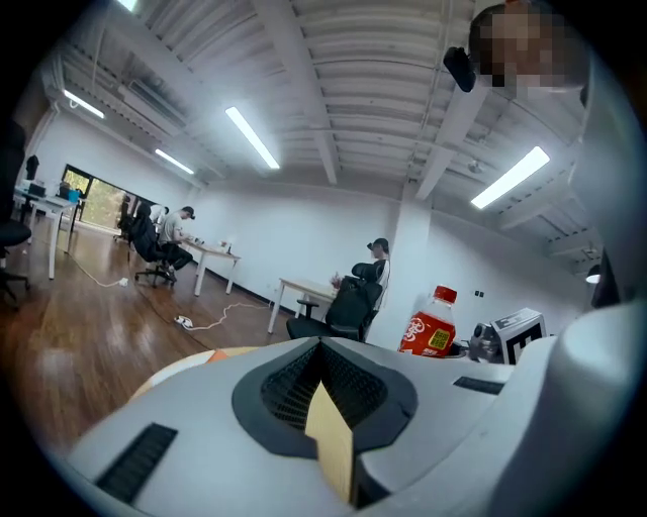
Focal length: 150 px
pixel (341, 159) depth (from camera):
2.24 metres.
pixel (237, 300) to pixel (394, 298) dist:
2.72 metres.
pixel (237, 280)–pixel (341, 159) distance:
3.14 metres.
